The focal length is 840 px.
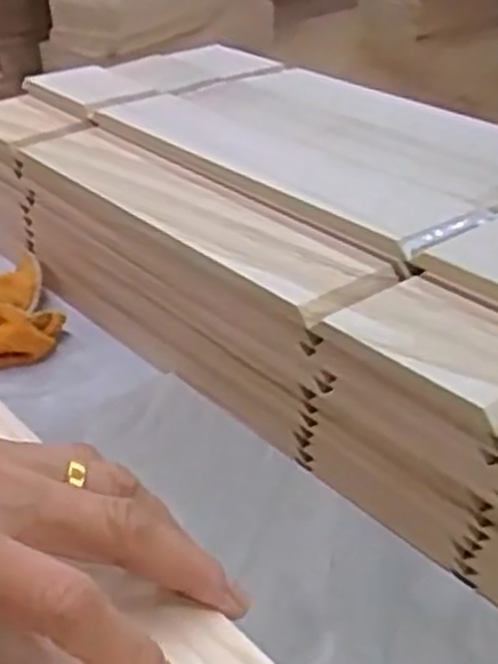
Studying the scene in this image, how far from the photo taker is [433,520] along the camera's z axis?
1.126ft

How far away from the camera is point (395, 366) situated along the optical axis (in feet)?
1.071

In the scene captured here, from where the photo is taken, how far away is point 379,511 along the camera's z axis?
371 mm

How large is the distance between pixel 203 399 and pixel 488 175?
0.193 m

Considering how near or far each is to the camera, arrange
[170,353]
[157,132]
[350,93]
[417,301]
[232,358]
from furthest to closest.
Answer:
[350,93]
[157,132]
[170,353]
[232,358]
[417,301]

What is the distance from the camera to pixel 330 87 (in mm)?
621

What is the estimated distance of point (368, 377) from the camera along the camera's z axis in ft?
1.132

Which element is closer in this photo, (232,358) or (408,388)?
(408,388)

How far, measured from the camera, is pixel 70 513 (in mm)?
237

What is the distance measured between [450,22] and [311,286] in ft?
2.751

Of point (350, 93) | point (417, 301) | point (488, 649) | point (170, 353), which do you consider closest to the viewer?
point (488, 649)

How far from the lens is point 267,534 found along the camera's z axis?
0.371 m

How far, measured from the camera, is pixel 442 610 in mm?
326

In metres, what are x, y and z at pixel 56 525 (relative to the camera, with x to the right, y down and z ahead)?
(-0.055, 0.055, 0.236)

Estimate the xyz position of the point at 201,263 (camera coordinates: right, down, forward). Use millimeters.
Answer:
(-23, -32, 415)

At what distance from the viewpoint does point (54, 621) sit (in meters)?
0.207

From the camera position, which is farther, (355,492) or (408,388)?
(355,492)

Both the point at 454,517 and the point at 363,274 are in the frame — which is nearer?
the point at 454,517

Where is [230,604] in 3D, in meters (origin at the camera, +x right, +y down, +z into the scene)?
(-0.006, 0.085, 0.255)

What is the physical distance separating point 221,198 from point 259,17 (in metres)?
0.695

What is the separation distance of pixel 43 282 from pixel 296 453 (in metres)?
0.255

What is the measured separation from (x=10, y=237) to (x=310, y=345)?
0.334 meters

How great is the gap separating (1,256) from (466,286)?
0.395 m
